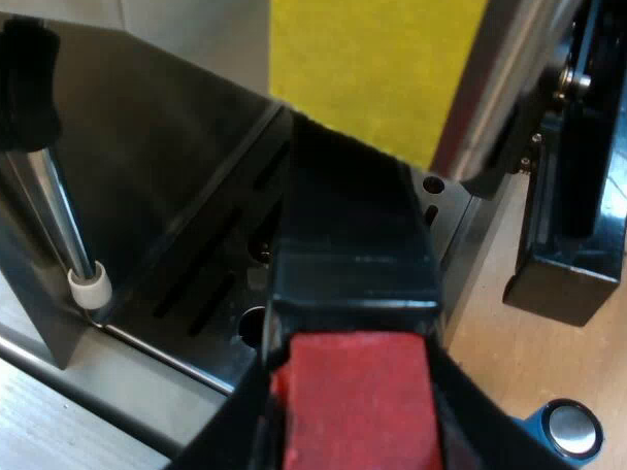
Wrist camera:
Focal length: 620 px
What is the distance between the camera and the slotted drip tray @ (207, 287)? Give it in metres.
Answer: 0.264
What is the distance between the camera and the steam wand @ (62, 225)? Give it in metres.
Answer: 0.195
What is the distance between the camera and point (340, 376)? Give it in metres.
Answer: 0.085
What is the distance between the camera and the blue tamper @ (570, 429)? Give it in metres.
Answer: 0.233
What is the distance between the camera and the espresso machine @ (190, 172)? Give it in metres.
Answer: 0.273
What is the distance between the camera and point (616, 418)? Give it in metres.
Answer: 0.309
